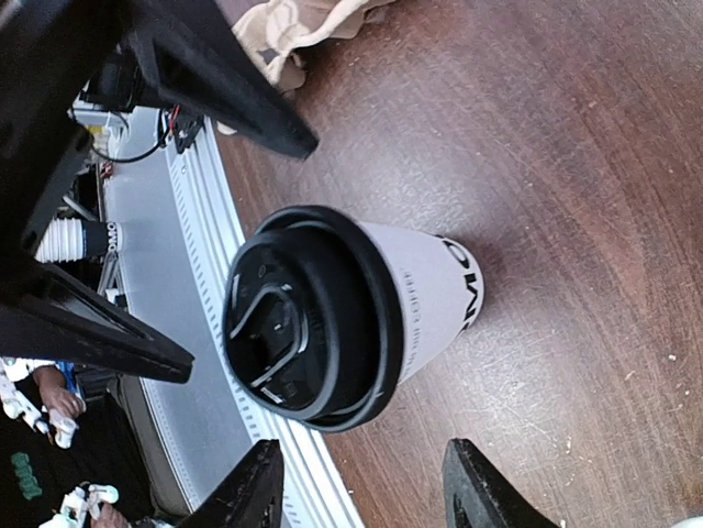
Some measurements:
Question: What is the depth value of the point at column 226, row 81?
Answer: About 8.7 centimeters.

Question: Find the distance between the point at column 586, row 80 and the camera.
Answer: About 15.2 centimeters.

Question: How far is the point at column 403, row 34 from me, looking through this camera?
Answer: About 22.1 centimeters.

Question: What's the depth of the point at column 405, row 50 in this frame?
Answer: About 22.2 centimeters.

